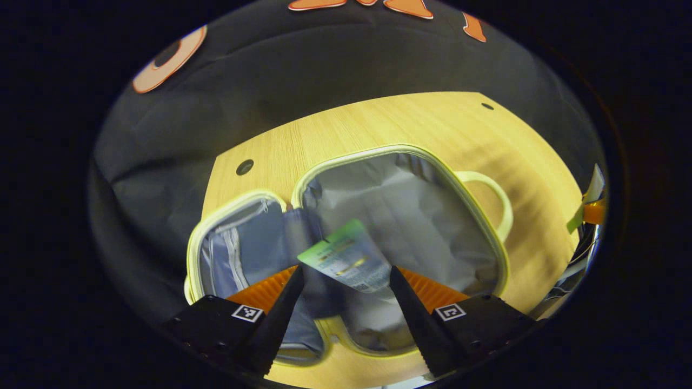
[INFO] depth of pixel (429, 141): 33 cm
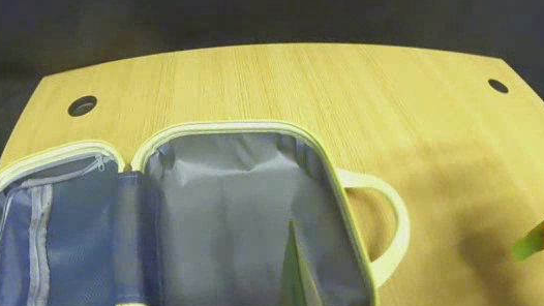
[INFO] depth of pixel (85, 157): 38 cm
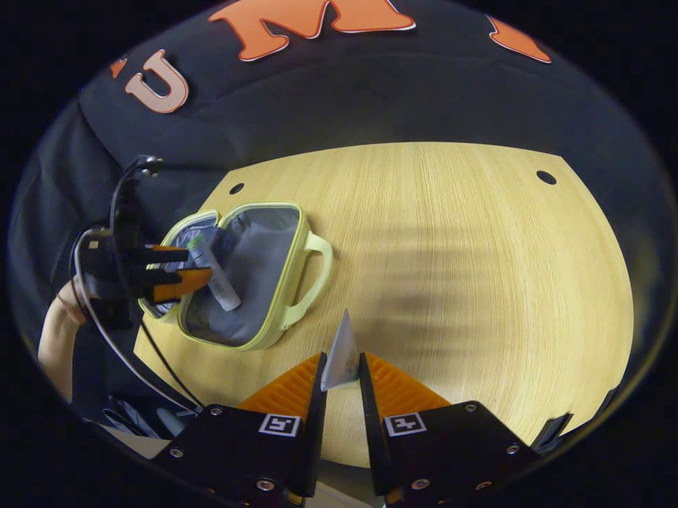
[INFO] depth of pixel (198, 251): 32 cm
